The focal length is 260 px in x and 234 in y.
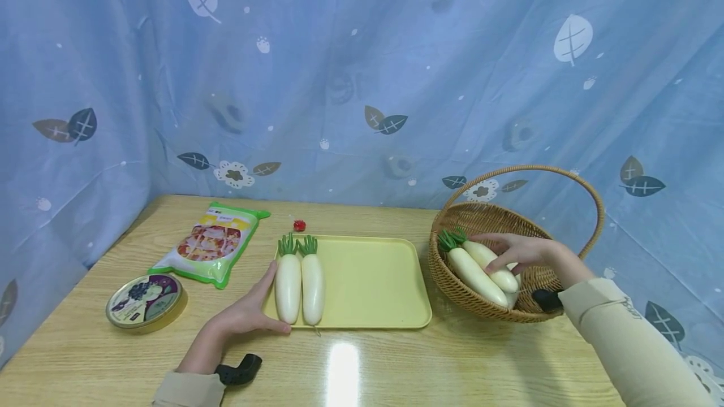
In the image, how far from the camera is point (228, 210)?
23.26 inches

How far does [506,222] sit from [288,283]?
1.602ft

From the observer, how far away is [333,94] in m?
0.50

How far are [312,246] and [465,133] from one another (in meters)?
0.42

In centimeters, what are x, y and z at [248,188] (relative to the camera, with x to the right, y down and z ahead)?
(-28.0, -4.4, 65.6)

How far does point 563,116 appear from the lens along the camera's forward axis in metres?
0.56

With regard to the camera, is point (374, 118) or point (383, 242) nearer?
point (374, 118)

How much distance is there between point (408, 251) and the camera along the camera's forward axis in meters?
0.59

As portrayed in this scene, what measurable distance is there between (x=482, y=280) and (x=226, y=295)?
1.487ft

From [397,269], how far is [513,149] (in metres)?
0.40

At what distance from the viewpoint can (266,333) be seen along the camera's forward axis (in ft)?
1.45

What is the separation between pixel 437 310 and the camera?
50.3 centimetres

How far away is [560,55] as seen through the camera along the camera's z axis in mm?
463

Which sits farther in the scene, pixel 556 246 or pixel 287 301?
pixel 287 301

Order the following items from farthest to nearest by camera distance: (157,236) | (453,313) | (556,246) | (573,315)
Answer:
(157,236) → (453,313) → (556,246) → (573,315)

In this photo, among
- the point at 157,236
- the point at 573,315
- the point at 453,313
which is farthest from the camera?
the point at 157,236

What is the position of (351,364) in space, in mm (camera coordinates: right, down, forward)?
(-15, 280, 416)

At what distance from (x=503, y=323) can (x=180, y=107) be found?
769 millimetres

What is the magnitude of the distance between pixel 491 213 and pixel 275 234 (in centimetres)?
49.8

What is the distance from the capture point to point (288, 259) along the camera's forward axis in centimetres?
50.9

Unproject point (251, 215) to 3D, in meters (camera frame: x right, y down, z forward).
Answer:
(-0.248, 0.029, 0.599)

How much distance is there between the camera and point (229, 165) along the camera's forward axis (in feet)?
1.98

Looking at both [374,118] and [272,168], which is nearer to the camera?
[374,118]
